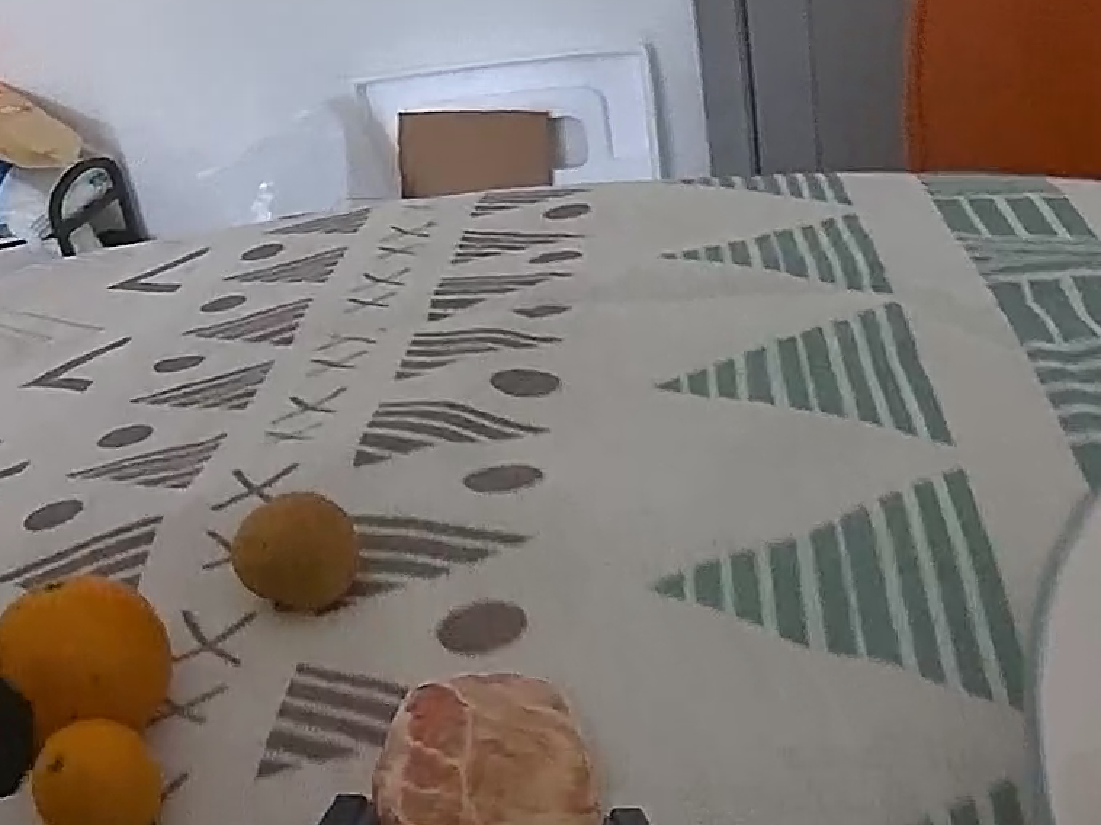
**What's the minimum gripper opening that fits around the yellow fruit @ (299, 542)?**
approx. 2.7 cm

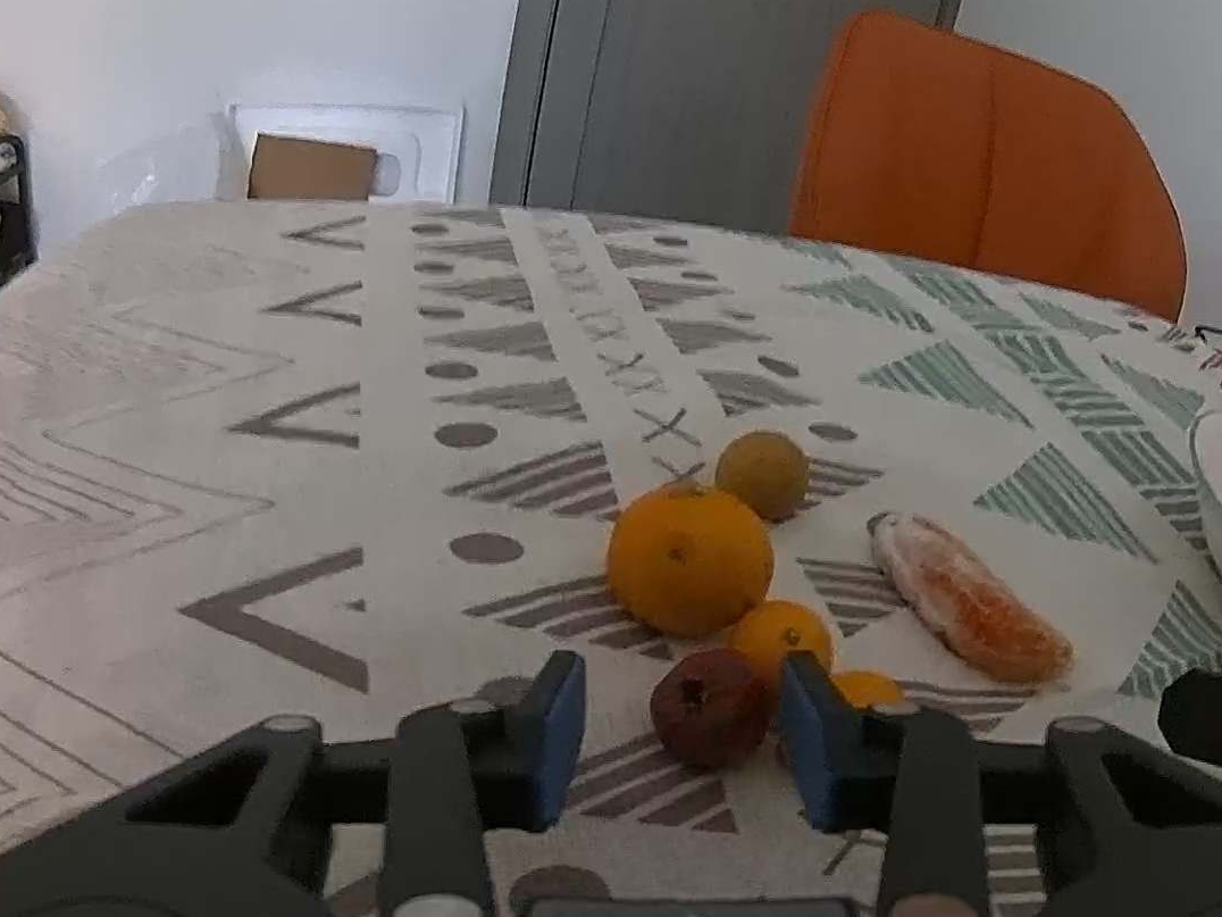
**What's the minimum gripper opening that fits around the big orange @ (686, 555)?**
approx. 3.9 cm

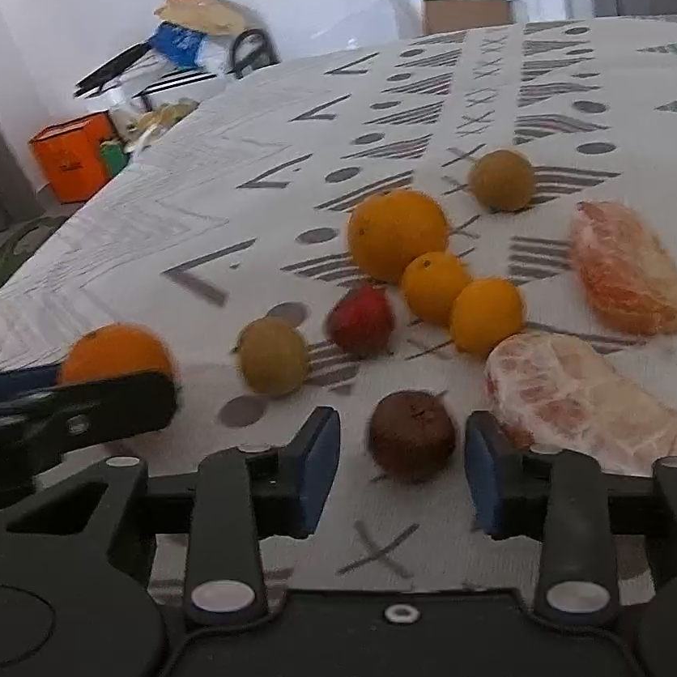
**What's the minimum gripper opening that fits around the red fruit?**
approx. 2.2 cm

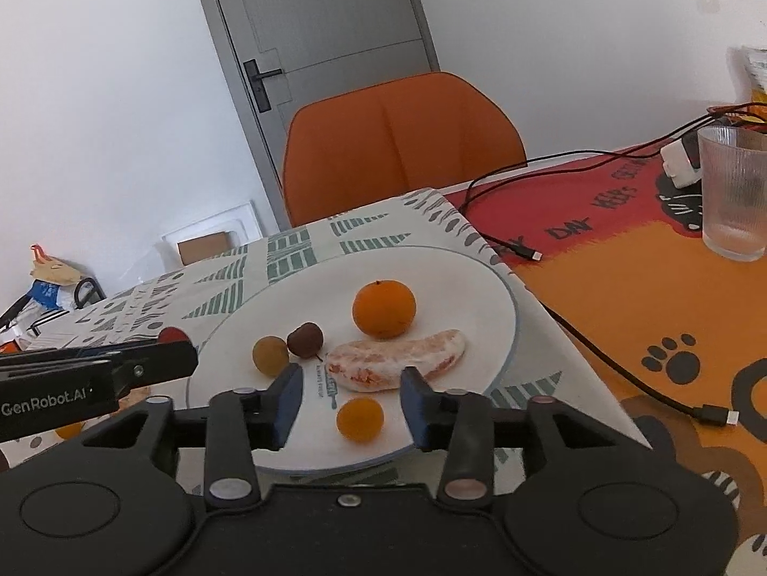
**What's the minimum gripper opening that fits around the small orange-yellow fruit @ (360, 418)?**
approx. 2.5 cm

